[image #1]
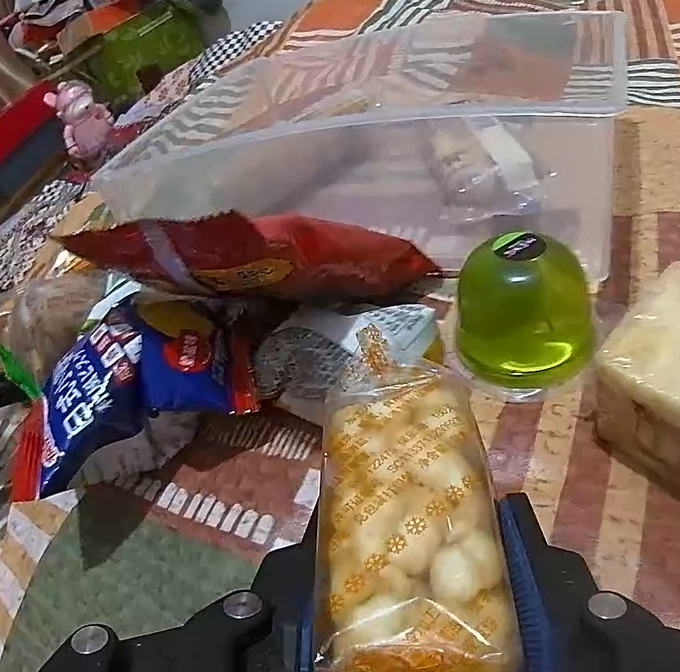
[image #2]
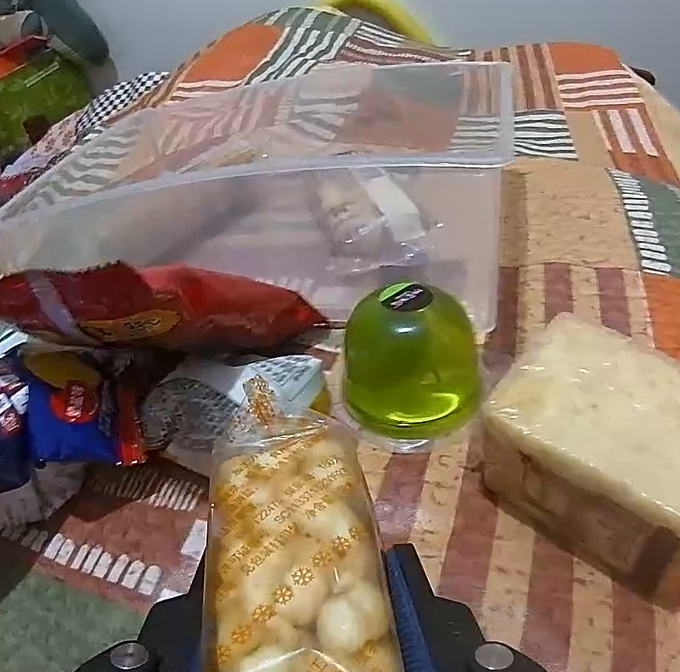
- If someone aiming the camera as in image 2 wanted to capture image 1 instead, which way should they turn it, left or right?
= left
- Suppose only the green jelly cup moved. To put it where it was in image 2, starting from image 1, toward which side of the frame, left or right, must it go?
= left
